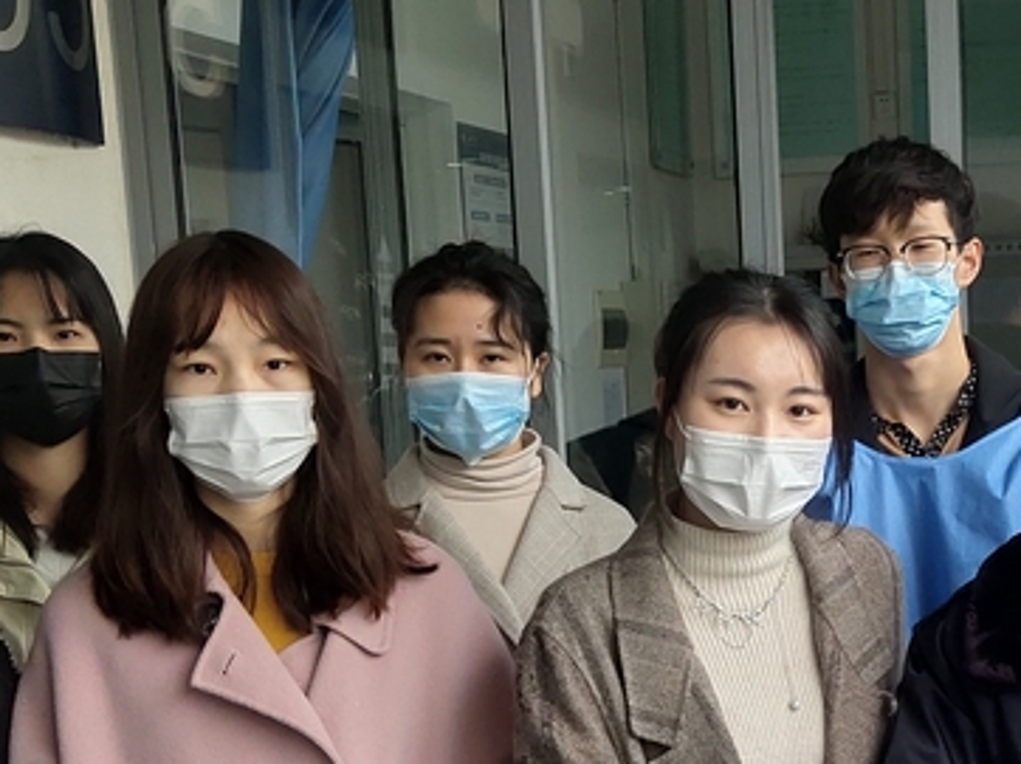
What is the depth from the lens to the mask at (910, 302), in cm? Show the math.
Edges: (845, 299), (960, 299)
Actual span across the line of sight ~ 12.6 cm
Span in the image = 960 - 845 = 115 px
Focal length ~ 2440 px
Distance = focal length * actual span / span in the image = 2440 * 12.6 / 115 = 267.3 cm
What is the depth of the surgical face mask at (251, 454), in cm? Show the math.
Edges: (167, 440), (317, 440)
Actual span across the line of sight ~ 13.3 cm
Span in the image = 317 - 167 = 150 px
Distance = focal length * actual span / span in the image = 2440 * 13.3 / 150 = 216.3 cm
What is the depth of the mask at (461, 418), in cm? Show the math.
Edges: (408, 414), (529, 414)
Actual span across the line of sight ~ 13.7 cm
Span in the image = 529 - 408 = 121 px
Distance = focal length * actual span / span in the image = 2440 * 13.7 / 121 = 276.3 cm
